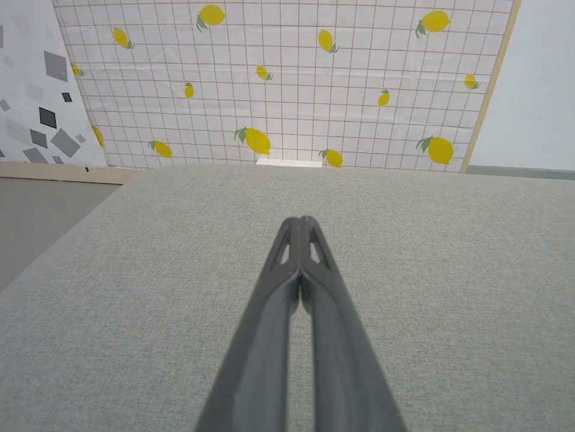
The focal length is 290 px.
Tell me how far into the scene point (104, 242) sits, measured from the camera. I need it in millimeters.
332 mm.
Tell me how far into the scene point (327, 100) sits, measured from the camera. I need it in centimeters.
86.4 cm.
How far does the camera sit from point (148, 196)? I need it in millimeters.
415 mm.
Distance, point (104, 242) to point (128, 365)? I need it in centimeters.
16.6 cm.
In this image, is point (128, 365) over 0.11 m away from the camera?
Yep.
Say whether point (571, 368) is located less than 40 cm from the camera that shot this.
Yep.
